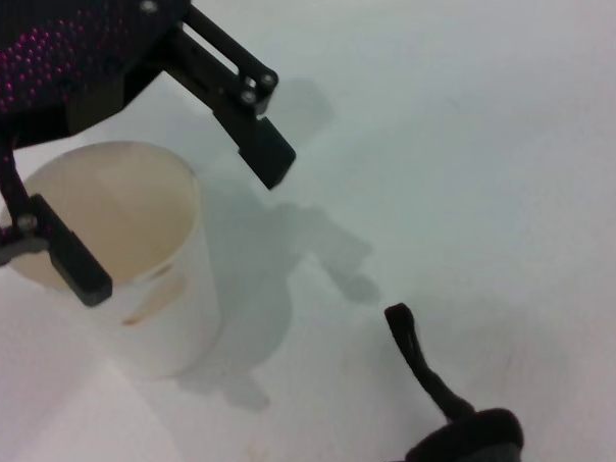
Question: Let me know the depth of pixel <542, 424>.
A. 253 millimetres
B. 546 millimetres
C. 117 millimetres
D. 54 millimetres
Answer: A. 253 millimetres

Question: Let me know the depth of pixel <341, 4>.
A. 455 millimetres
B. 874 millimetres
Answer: A. 455 millimetres

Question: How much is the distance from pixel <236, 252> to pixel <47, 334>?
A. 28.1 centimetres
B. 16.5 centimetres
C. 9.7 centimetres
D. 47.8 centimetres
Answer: C. 9.7 centimetres

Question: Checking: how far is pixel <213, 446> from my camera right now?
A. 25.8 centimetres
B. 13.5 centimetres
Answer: A. 25.8 centimetres

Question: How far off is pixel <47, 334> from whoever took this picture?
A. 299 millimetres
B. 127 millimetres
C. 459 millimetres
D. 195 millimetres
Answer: A. 299 millimetres

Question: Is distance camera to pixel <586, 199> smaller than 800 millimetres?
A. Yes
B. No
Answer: A. Yes

